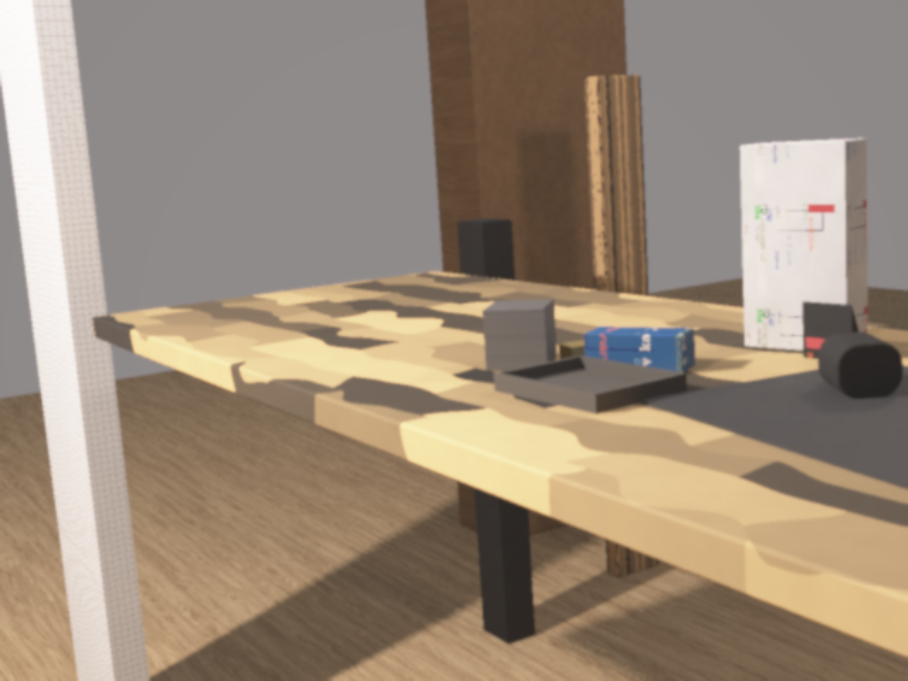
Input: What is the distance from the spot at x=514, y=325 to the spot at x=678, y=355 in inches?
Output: Roughly 6 inches.
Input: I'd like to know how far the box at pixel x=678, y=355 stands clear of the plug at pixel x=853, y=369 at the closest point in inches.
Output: Roughly 4 inches.
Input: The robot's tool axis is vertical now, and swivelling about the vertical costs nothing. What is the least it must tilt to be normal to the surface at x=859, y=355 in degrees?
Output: Roughly 90 deg.
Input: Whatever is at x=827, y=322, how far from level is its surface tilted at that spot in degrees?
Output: Roughly 90 deg.
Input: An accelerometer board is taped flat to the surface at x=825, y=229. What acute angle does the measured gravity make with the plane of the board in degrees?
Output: Roughly 0 deg.
